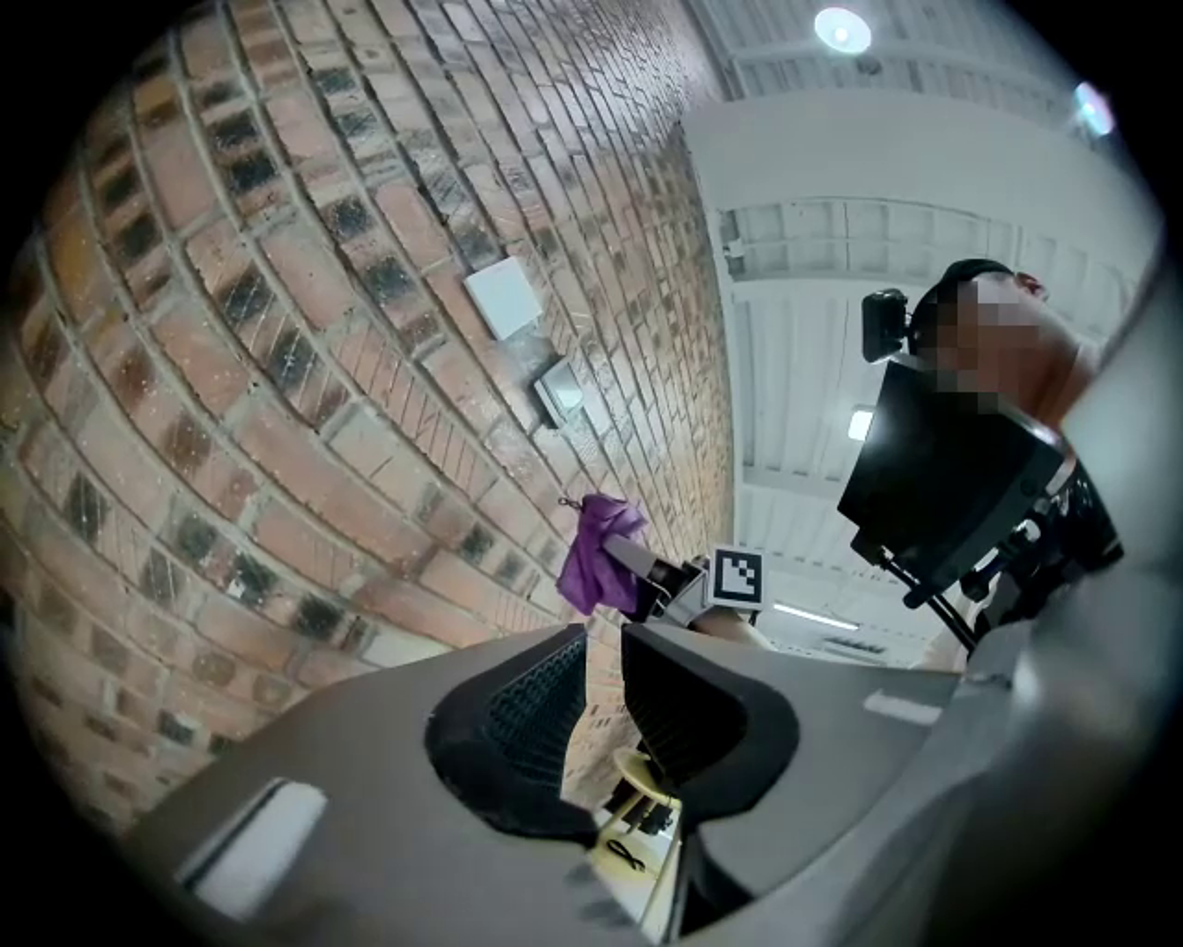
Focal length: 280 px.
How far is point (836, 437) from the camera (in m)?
1.511
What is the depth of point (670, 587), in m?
0.282
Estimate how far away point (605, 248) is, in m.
0.452
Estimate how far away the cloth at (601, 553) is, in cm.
34.1
